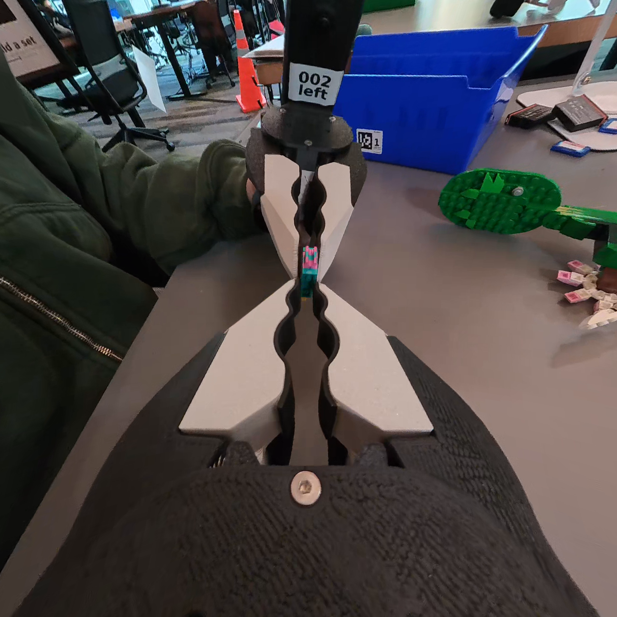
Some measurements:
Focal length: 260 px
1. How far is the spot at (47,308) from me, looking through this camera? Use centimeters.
20.4 centimeters.
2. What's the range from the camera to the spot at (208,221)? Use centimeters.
29.7 centimeters.
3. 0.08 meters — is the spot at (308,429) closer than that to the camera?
No.
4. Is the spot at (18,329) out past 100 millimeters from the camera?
Yes.
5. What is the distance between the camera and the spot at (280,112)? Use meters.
0.207 meters.
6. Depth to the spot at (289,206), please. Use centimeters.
16.9 centimeters.
